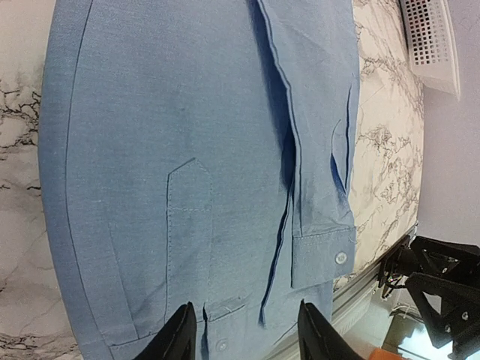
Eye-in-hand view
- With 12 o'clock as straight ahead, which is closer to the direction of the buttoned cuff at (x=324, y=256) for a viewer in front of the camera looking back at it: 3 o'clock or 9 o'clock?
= 9 o'clock
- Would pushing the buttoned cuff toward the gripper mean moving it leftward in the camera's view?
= yes
